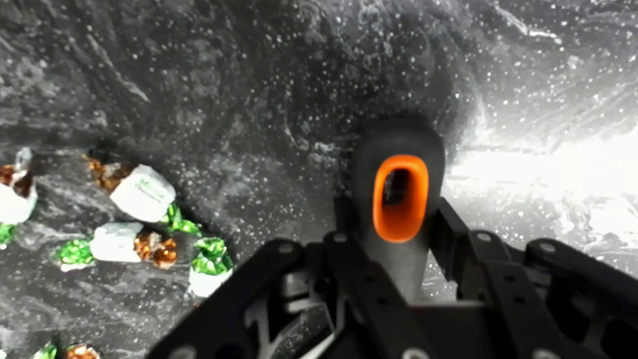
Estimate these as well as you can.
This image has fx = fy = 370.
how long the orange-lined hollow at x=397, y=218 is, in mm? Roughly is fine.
35

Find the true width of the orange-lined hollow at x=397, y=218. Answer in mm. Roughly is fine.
21

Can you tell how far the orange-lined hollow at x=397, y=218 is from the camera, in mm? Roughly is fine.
149

